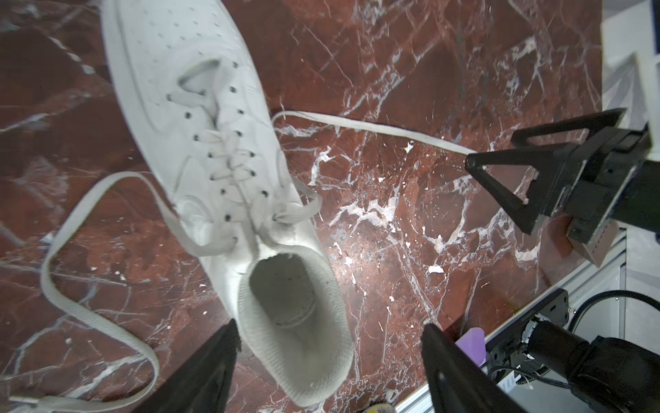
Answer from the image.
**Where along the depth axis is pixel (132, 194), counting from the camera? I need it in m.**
I'd estimate 0.188 m.

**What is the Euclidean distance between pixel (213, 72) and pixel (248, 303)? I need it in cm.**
The distance is about 13.2 cm.

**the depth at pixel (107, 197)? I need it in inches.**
Estimated at 7.2 in.

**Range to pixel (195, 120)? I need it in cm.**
13.8 cm from the camera.

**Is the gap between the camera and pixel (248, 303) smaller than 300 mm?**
Yes.

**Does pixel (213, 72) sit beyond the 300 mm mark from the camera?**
No.

